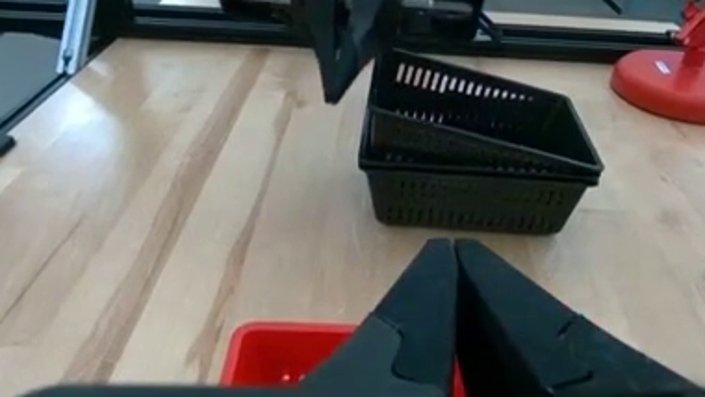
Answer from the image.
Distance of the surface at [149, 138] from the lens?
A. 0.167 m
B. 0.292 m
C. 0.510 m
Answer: C
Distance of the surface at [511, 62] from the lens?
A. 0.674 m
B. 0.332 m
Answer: A
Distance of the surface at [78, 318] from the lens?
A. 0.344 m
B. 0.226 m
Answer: A
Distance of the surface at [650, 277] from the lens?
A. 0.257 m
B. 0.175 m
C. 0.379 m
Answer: C
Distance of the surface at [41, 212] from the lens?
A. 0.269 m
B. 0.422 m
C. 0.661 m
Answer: B
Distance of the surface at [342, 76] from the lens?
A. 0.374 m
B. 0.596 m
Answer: A
